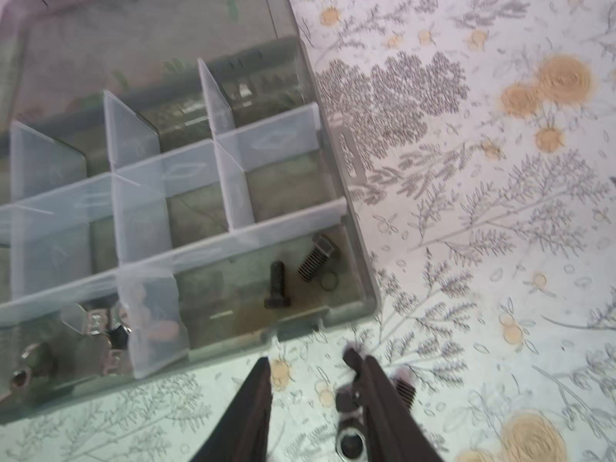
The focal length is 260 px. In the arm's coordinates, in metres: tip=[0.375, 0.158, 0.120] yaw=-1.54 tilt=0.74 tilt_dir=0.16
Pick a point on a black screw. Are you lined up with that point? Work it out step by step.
Black screw: pixel (278, 286)
Where the gripper would land, going straight down: (329, 336)
Gap right in the picture ~ -0.037 m
Gap up in the picture ~ 0.034 m
Picture right, in the arm's axes = (cos(yaw), sin(yaw)) = (cos(-1.54), sin(-1.54)) = (0.031, -1.000)
Picture up, in the arm's axes = (-sin(yaw), cos(yaw)) = (1.000, 0.031)
Move = gap right * picture right + gap up * picture up = -0.037 * (0.031, -1.000) + 0.034 * (1.000, 0.031) = (0.033, 0.038) m
Target = tip + move = (0.375, 0.158) + (0.033, 0.038) = (0.408, 0.196) m
Length of the move = sqrt(0.033**2 + 0.038**2) = 0.050 m
Lined up (within 0.02 m)? 0.050 >= 0.02, so no
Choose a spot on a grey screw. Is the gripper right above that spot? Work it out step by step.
Grey screw: pixel (313, 260)
Where the gripper would land, going straight down: (329, 336)
Gap right in the picture ~ -0.010 m
Gap up in the picture ~ 0.051 m
Picture right, in the arm's axes = (cos(yaw), sin(yaw)) = (cos(-1.54), sin(-1.54)) = (0.031, -1.000)
Picture up, in the arm's axes = (-sin(yaw), cos(yaw)) = (1.000, 0.031)
Move = gap right * picture right + gap up * picture up = -0.010 * (0.031, -1.000) + 0.051 * (1.000, 0.031) = (0.051, 0.012) m
Target = tip + move = (0.375, 0.158) + (0.051, 0.012) = (0.426, 0.170) m
Length of the move = sqrt(0.051**2 + 0.012**2) = 0.052 m
Lined up (within 0.02 m)? 0.052 >= 0.02, so no
